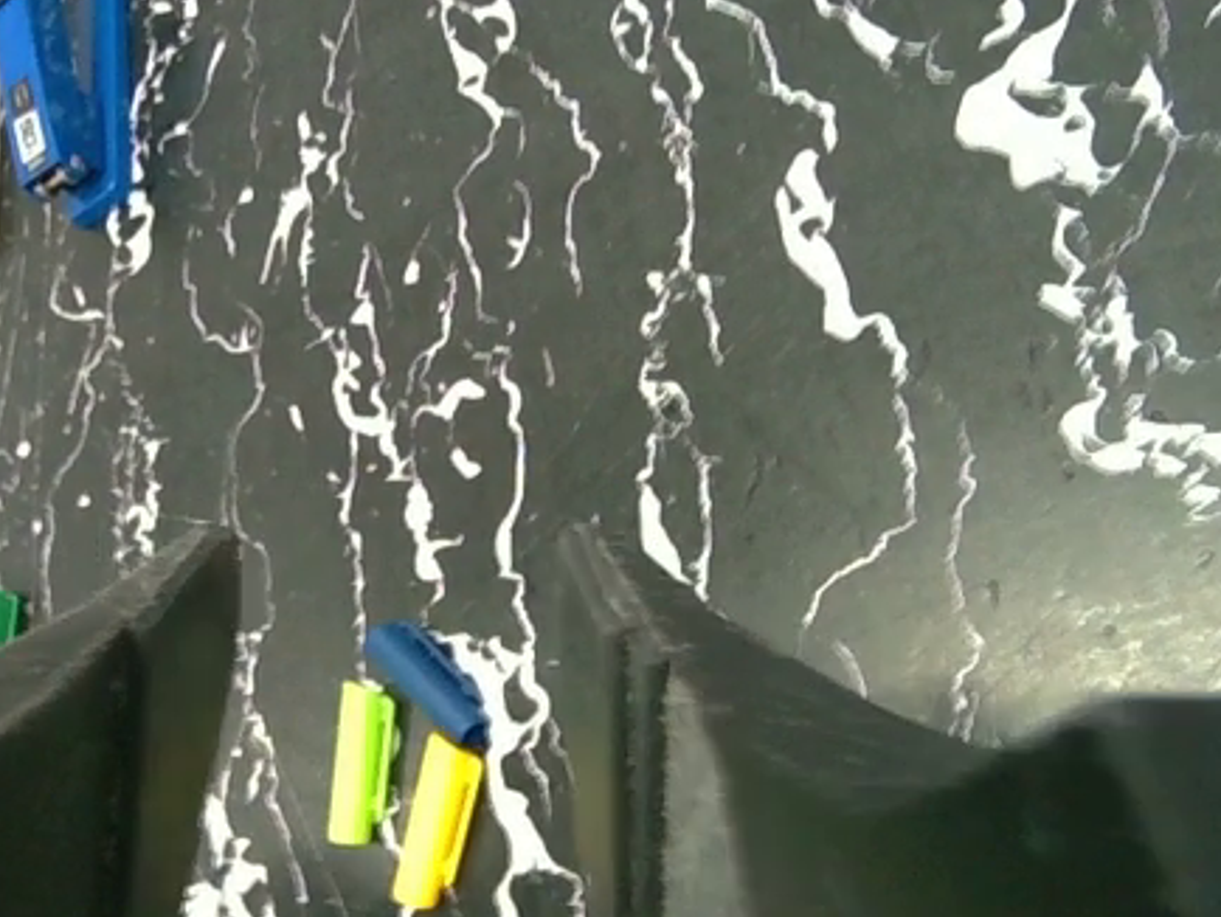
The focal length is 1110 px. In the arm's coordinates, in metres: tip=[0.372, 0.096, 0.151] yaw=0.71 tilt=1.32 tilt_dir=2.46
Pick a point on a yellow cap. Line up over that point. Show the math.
Yellow cap: at (445, 791)
Spot straight below the gripper: (749, 672)
Gap right in the picture ≈ -0.078 m
Gap up in the picture ≈ -0.023 m
Picture right, in the arm's axes = (cos(yaw), sin(yaw)) = (cos(0.71), sin(0.71)) = (0.758, 0.652)
Picture up, in the arm's axes = (-sin(yaw), cos(yaw)) = (-0.652, 0.758)
Move = gap right * picture right + gap up * picture up = -0.078 * (0.758, 0.652) + (-0.023) * (-0.652, 0.758) = (-0.044, -0.068) m
Target = tip + move = (0.372, 0.096) + (-0.044, -0.068) = (0.328, 0.028) m
Length of the move = sqrt((-0.044)^2 + (-0.068)^2) = 0.081 m
Lined up before moving (within 0.02 m)? 0.081 >= 0.02, so no
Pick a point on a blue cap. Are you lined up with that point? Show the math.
Blue cap: at (403, 651)
Spot straight below the gripper: (749, 672)
Gap right in the picture ≈ -0.090 m
Gap up in the picture ≈ 0.013 m
Picture right, in the arm's axes = (cos(yaw), sin(yaw)) = (cos(0.71), sin(0.71)) = (0.758, 0.652)
Picture up, in the arm's axes = (-sin(yaw), cos(yaw)) = (-0.652, 0.758)
Move = gap right * picture right + gap up * picture up = -0.090 * (0.758, 0.652) + 0.013 * (-0.652, 0.758) = (-0.077, -0.049) m
Target = tip + move = (0.372, 0.096) + (-0.077, -0.049) = (0.295, 0.047) m
Length of the move = sqrt((-0.077)^2 + (-0.049)^2) = 0.091 m
Lined up (within 0.02 m)? 0.091 >= 0.02, so no
